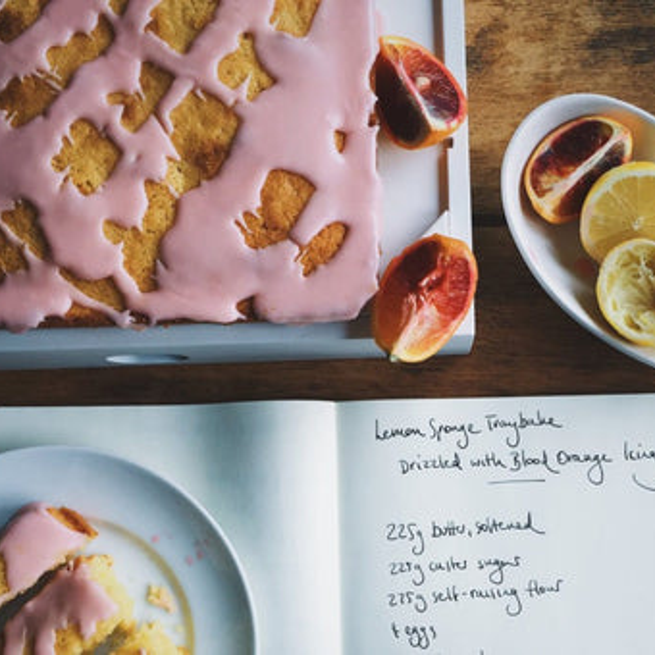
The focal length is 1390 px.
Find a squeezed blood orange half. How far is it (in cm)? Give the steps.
Position in the image: (424, 297)
Edge pixels: (390, 357), (457, 239)
Span in pixels = sqrt((457 - 390)^2 + (357 - 239)^2) = 136 px
True span ≈ 6.6 cm
Depth = focal length * true span / span in pixels = 1390 * 6.6 / 136 = 67.5 cm
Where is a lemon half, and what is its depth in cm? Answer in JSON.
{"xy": [652, 293], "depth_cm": 73.4}
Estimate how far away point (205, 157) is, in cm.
65.6
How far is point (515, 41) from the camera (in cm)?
77.1
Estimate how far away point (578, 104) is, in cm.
73.2
